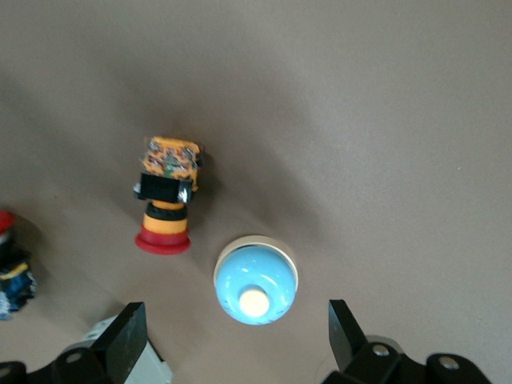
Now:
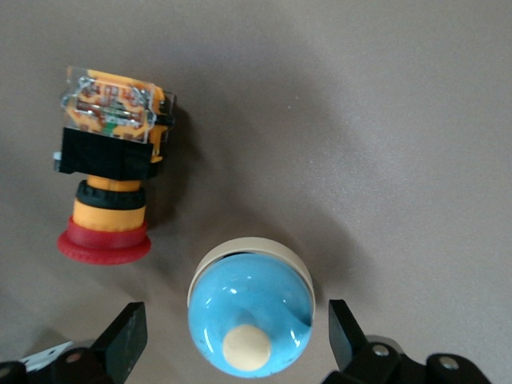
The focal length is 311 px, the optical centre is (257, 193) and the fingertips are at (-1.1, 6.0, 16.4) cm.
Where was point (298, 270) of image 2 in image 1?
[286, 255]
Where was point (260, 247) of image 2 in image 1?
[260, 242]
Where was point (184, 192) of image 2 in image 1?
[211, 207]
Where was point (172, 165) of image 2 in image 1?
[203, 191]
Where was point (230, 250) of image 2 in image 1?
[241, 244]
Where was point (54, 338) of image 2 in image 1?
[119, 307]
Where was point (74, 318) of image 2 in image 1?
[134, 292]
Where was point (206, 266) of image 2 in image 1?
[226, 255]
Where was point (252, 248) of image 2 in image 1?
[255, 242]
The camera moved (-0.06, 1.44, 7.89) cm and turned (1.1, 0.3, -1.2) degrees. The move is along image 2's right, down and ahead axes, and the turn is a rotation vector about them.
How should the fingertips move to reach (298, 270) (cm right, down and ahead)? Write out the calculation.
Match in image 1: (286, 255)
Lens distortion: small
Without the rotation = (286, 255) rotated by (-1.1, -0.3, 1.2) degrees = (283, 262)
Disparity in x = 283 - 298 = -15 px
Pixels from centre = 283 - 257 = 26 px
Depth = (focal length * move right - pixels from centre * move ahead) / disparity = (311 * (-0.06) - 26 * 7.89) / (-15) = (-18.66 - 205.14) / (-15) = -223.8 / (-15) = 14.9 cm
Right of the camera = (x - centre x) * depth / focal length = (298 - 257) * 14.9 / 311 = 2.0 cm
Down from the camera = (y - centre y) * depth / focal length = (270 - 193) * 14.9 / 311 = 3.7 cm
From the fingertips = (right, down, depth) - fingertips = (2.0, 3.7, 14.9) - (-1.1, 6.0, 16.4) = (3.1, -2.3, -1.5) cm
Between the fingers? no
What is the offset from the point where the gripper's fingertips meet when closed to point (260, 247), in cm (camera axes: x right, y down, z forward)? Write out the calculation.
Match in image 1: (260, 242)
Lens distortion: small
Without the rotation = (260, 242) rotated by (-1.1, -0.3, 1.2) degrees = (257, 248)
Disparity in x = 257 - 260 = -3 px, too small to triangulate
Depth ≈ 14.9 cm
Right of the camera = (x - centre x) * depth / focal length = (260 - 257) * 14.9 / 311 = 0.1 cm
Down from the camera = (y - centre y) * depth / focal length = (247 - 193) * 14.9 / 311 = 2.6 cm
From the fingertips = (right, down, depth) - fingertips = (0.1, 2.6, 14.9) - (-1.1, 6.0, 16.4) = (1.2, -3.4, -1.5) cm
Between the fingers? no
